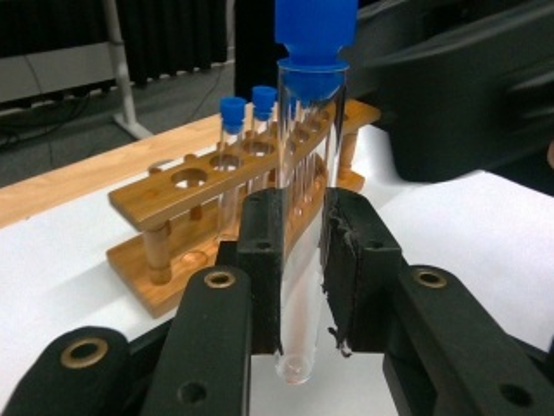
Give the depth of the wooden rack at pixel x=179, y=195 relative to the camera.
approx. 22.0 cm

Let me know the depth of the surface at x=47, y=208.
approx. 36.4 cm

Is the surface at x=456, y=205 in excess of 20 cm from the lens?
yep

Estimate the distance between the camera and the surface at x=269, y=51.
approx. 127.9 cm

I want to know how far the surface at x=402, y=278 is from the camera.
approx. 7.1 cm

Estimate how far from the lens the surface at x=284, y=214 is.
approx. 8.0 cm

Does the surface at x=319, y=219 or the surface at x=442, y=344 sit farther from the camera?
the surface at x=319, y=219

